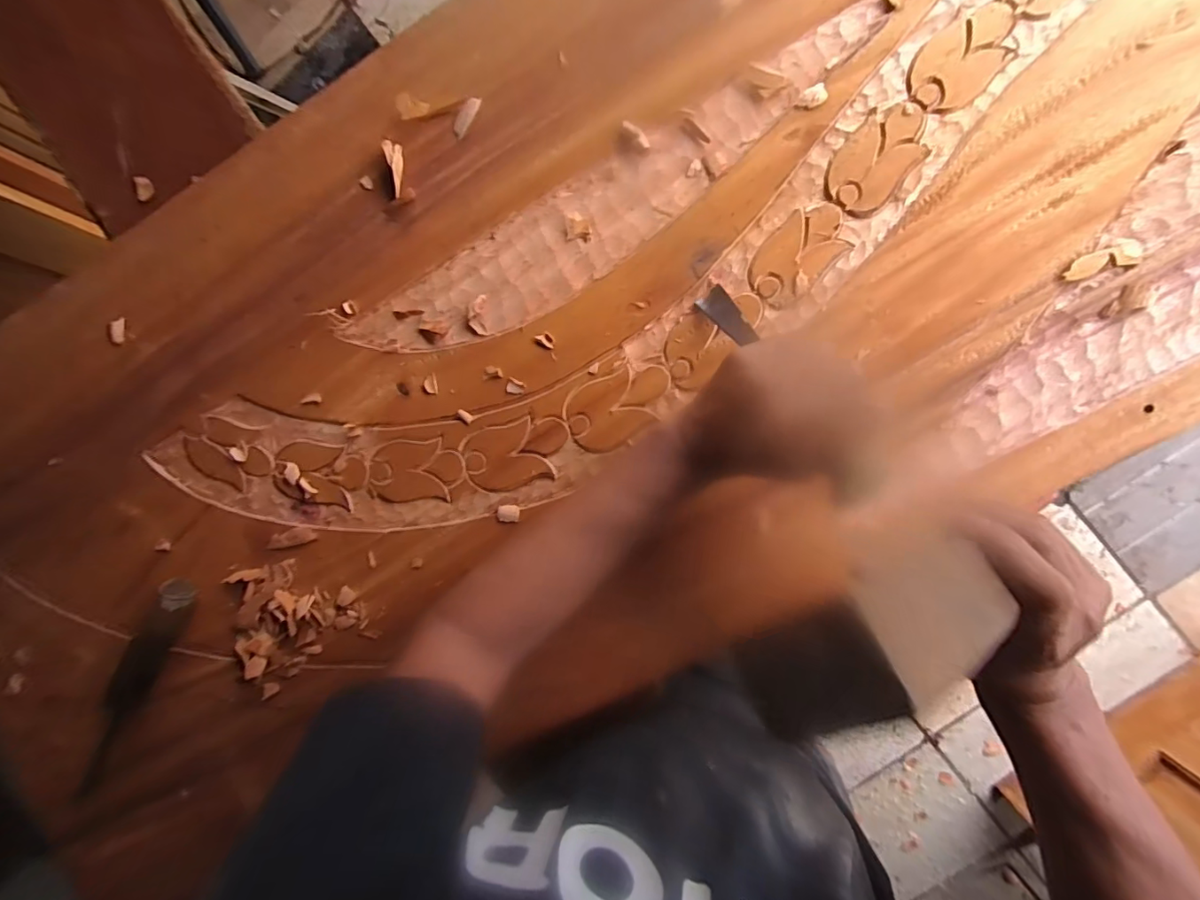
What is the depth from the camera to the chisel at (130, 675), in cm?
47.8
